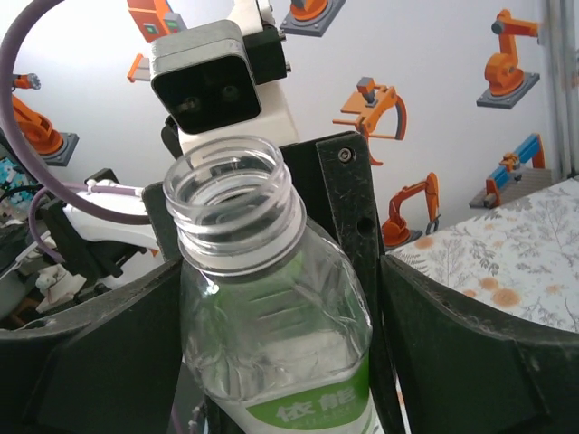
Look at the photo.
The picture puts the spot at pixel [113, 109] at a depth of 0.682 metres.
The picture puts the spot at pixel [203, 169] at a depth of 0.109 metres.
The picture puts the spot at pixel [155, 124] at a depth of 0.700 metres.
